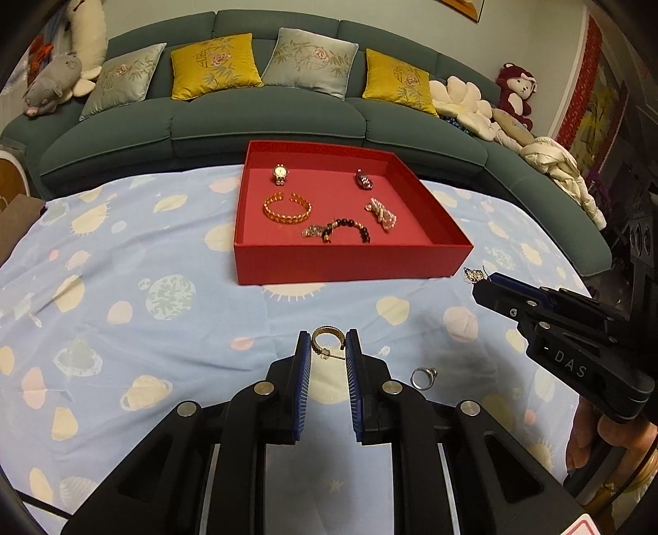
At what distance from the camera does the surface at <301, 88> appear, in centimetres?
roughly 94.7 cm
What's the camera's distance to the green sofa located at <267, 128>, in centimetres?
roughly 72.3 cm
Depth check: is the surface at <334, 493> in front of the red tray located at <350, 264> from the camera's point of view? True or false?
true
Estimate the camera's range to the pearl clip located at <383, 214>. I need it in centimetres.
roughly 31.4 cm
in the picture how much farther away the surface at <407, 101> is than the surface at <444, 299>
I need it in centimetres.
roughly 77.1 cm
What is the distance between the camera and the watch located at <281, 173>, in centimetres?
roughly 33.5 cm
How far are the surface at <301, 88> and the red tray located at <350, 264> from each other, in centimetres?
roughly 113.6 cm
